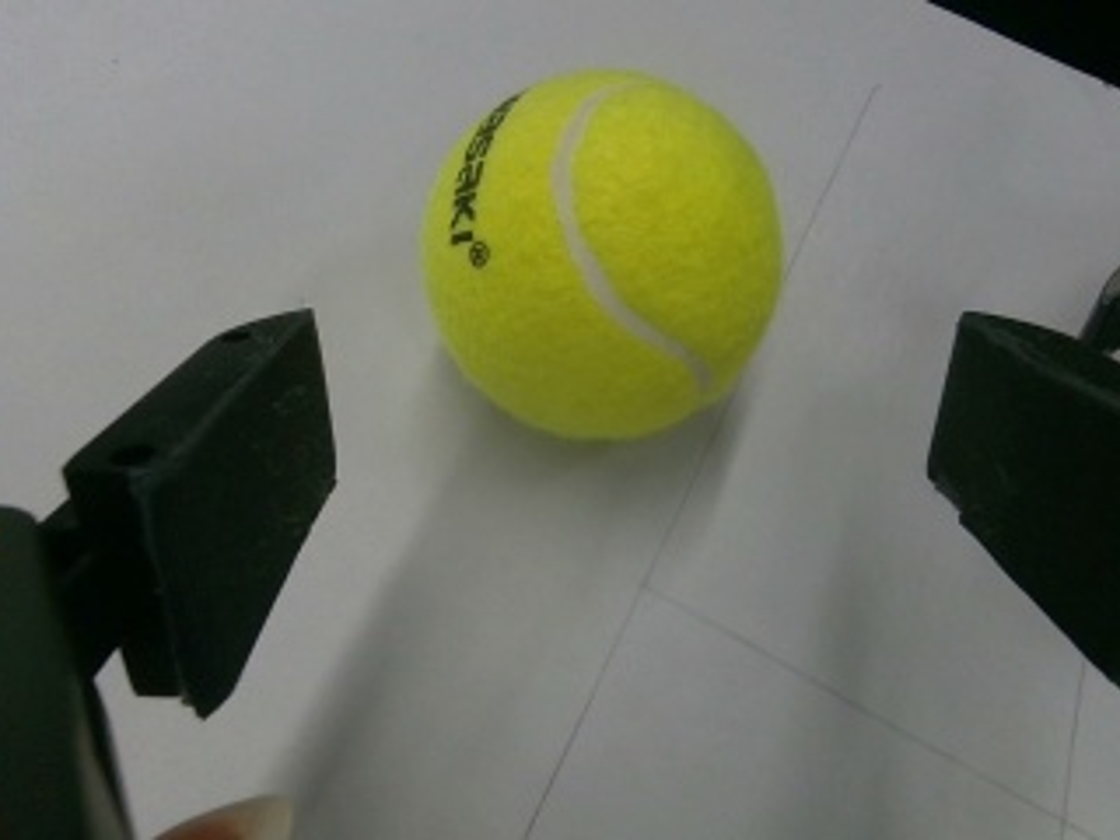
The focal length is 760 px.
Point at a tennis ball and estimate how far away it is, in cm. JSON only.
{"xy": [603, 218], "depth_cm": 11.3}
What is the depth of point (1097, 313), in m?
0.15
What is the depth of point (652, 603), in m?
0.15
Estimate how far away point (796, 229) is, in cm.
21.0
